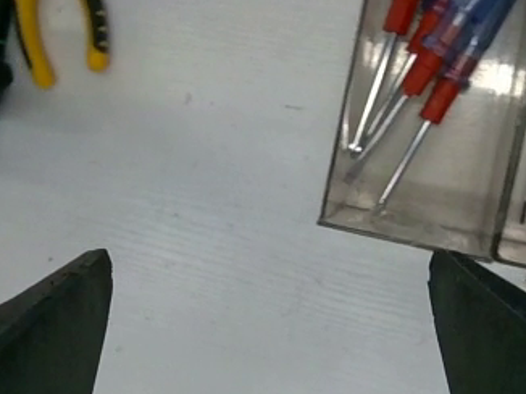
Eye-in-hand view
Could you work out how far sideways the hand must move to line up with the containers at [412, 233], in inches? Format: JSON Positive means right. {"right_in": 3.0}
Give the along-axis distance from the fingertip plane to the containers at [412, 233]. Measure in inches. Format: JSON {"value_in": 4.7}
